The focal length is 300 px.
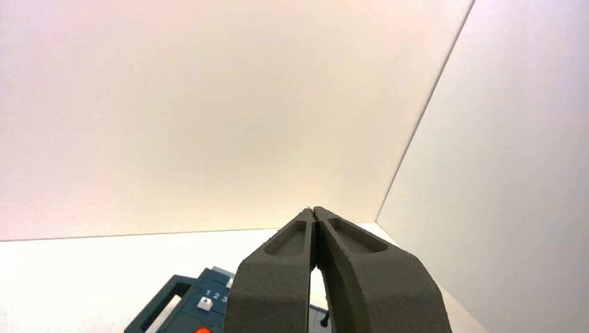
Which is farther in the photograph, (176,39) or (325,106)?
(325,106)

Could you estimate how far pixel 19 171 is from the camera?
1.631ft

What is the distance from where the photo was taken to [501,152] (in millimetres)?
703

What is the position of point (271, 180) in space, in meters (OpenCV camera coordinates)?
(-0.054, 0.029, 0.751)

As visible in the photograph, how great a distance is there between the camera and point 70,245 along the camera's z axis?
567mm

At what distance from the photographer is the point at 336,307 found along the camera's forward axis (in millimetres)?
106

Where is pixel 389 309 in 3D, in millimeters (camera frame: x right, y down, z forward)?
(22, 32, 69)

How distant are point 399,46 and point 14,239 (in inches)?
35.59

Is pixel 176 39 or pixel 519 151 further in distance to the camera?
pixel 519 151

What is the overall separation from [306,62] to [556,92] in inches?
20.65

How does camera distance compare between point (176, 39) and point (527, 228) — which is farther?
point (527, 228)

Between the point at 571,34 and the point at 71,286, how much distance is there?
104.6 cm

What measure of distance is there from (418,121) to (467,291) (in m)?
0.48

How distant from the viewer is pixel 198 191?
0.67 meters

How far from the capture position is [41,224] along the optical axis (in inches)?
21.57

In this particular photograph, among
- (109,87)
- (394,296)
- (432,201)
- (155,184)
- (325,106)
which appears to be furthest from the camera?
(432,201)

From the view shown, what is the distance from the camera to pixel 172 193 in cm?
64.1

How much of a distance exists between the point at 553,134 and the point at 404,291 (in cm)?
75.9

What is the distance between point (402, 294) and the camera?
7.0cm

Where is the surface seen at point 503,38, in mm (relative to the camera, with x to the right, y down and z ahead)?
(501, -313, 712)

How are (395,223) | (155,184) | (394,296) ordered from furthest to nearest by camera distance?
(395,223) → (155,184) → (394,296)

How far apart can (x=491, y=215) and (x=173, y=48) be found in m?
0.78

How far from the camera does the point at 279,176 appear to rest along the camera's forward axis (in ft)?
2.48
